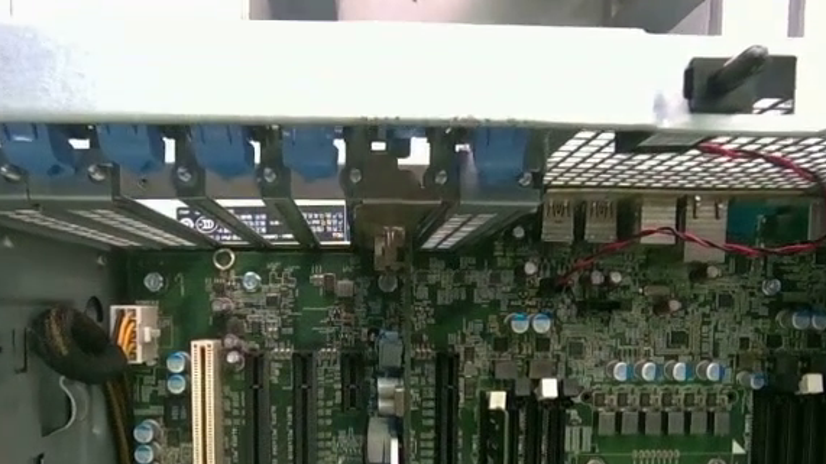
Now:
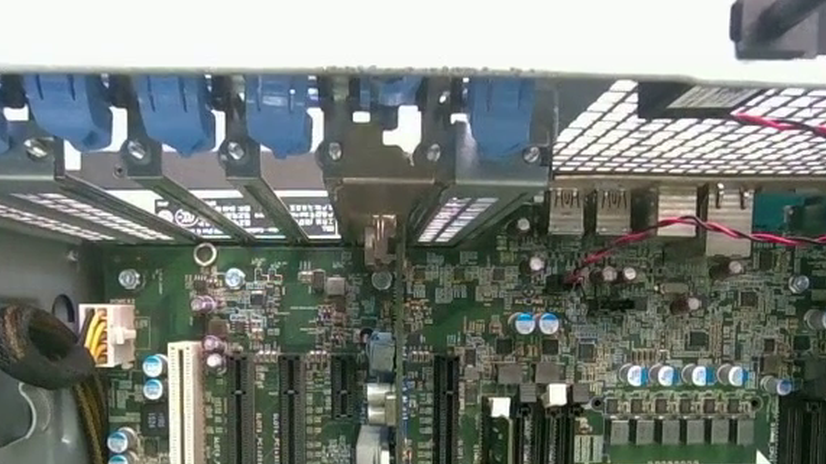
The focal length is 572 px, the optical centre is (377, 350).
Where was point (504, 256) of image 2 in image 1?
[500, 261]
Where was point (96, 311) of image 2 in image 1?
[126, 312]
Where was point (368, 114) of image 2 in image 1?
[384, 144]
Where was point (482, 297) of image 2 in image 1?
[480, 298]
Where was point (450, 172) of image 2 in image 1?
[455, 194]
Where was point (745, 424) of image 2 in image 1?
[722, 416]
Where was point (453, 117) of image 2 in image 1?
[457, 147]
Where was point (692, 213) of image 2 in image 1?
[671, 223]
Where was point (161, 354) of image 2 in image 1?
[183, 352]
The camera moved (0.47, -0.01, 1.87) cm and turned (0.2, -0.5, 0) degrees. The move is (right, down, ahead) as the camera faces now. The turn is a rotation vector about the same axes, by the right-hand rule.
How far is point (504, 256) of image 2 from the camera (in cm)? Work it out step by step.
Same point in image 1: (500, 261)
Lens distortion: small
Corrected for the turn = (500, 261) rotated by (-0.2, 0.5, 0) degrees = (505, 263)
Parallax in y = 263 - 256 = 7 px, too small to triangulate
Depth by eye: about 22.8 cm
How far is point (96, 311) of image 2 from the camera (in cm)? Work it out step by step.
Same point in image 1: (126, 312)
Lens distortion: small
Corrected for the turn = (126, 312) rotated by (-0.2, 0.5, 0) degrees = (132, 314)
Parallax in x = 132 - 96 = 36 px
Pixels from centre = 132 - 377 = -245 px
Depth = (focal length * move right - pixels from centre * move ahead) / parallax = (572 * 0.47 - (-245) * 1.87) / 36 = (268.84 - (-458.15)) / 36 = 726.99 / 36 = 20.2 cm
